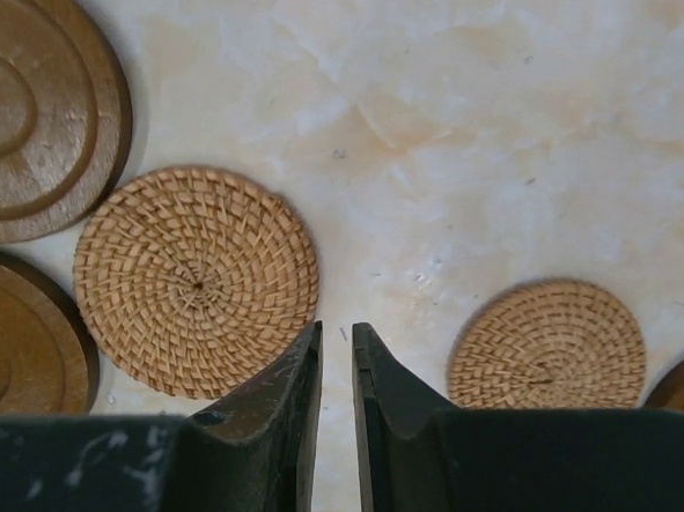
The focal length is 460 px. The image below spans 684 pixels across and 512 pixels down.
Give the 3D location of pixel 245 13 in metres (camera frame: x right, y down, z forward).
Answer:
(-0.038, -0.096, 0.181)

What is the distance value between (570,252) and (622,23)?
100 millimetres

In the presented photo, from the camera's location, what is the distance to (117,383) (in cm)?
21.4

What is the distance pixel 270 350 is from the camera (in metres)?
0.210

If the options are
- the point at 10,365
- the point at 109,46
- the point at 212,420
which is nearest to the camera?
the point at 212,420

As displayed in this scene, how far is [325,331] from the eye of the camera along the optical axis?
21.3 cm

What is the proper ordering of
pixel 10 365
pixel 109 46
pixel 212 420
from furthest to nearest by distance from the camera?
1. pixel 10 365
2. pixel 109 46
3. pixel 212 420

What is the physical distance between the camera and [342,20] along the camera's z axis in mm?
183

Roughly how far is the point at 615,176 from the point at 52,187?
9.55 inches

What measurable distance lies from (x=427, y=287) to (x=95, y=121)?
0.155 m

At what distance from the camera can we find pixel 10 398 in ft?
0.670

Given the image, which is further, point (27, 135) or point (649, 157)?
point (649, 157)

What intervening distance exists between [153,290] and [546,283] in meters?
0.181

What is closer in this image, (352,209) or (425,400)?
(425,400)

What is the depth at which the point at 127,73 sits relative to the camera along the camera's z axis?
183 millimetres

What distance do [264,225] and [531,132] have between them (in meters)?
0.124

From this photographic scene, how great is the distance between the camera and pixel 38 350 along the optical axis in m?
0.198

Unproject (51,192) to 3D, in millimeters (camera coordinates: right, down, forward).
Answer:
(-117, -26, 184)

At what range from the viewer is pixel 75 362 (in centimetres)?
19.9

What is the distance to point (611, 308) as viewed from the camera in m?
0.215

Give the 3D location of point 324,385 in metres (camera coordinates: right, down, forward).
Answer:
(-0.008, 0.063, 0.219)

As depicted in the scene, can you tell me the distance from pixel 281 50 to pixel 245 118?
0.031 meters
